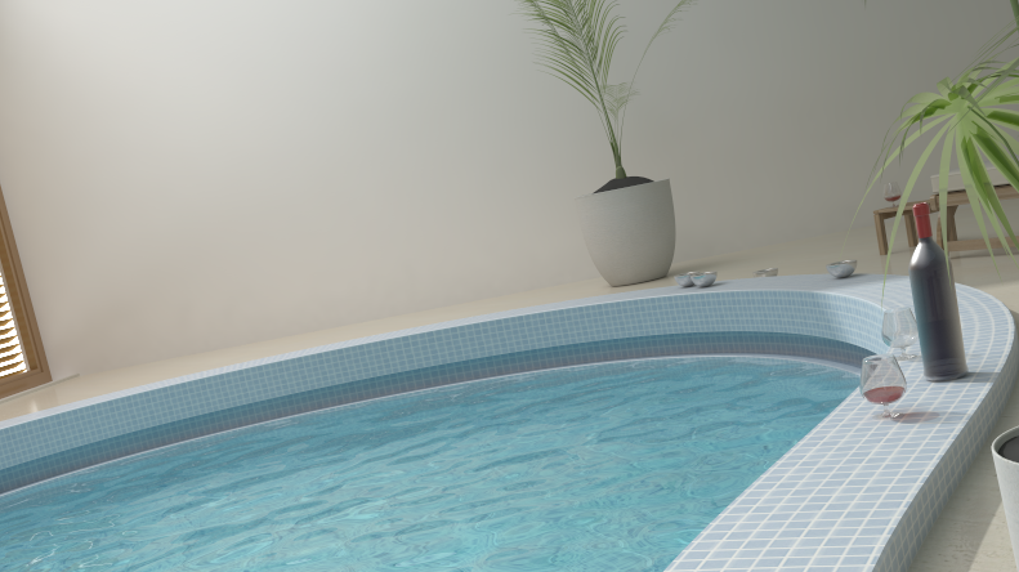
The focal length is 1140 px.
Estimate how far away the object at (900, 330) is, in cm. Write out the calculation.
Edges: (895, 308), (904, 360)
Actual span ≈ 14.6 cm
Span in the image = sqrt((904 - 895)^2 + (360 - 308)^2) = 53 px
Depth = focal length * actual span / span in the image = 1140 * 14.6 / 53 = 314.0 cm
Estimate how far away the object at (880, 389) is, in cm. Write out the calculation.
Edges: (884, 355), (884, 417)
Actual span ≈ 13.8 cm
Span in the image = 417 - 355 = 62 px
Depth = focal length * actual span / span in the image = 1140 * 13.8 / 62 = 253.7 cm
